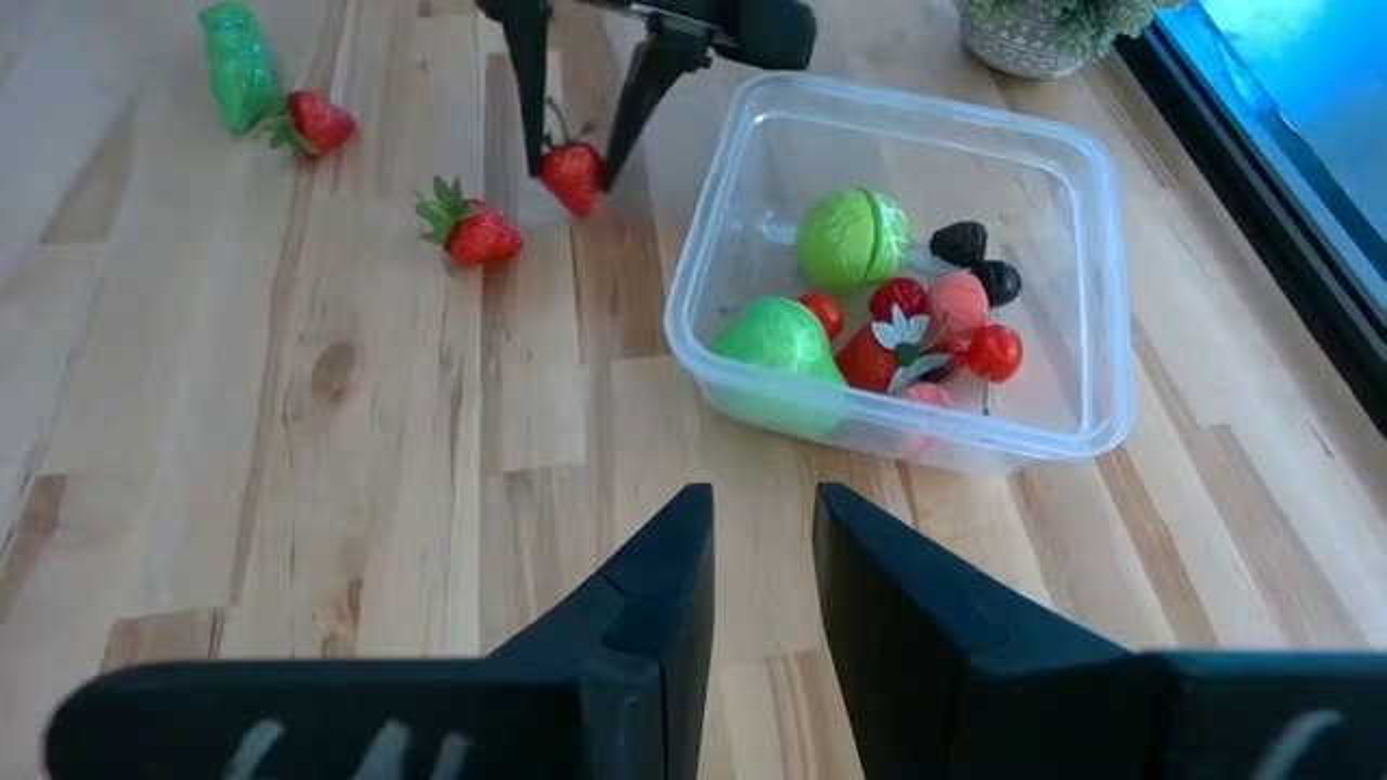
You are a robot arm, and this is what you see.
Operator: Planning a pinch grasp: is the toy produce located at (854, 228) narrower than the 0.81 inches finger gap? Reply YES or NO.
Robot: NO
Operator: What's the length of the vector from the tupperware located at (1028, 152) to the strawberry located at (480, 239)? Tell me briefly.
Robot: Straight line: 10.4 inches.
